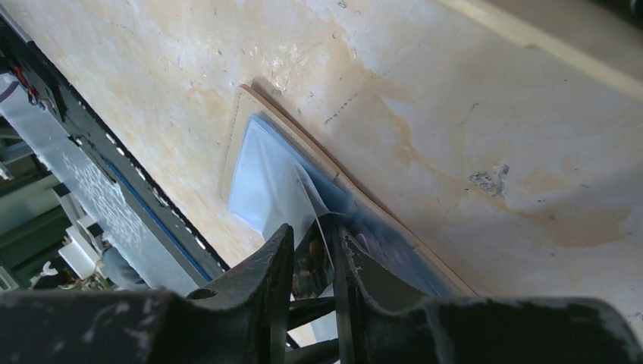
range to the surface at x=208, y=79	16.3 centimeters
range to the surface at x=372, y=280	8.3 centimeters
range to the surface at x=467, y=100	8.9 centimeters
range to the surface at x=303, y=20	10.9 centimeters
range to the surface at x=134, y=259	67.8 centimeters
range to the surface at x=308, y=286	14.9 centimeters
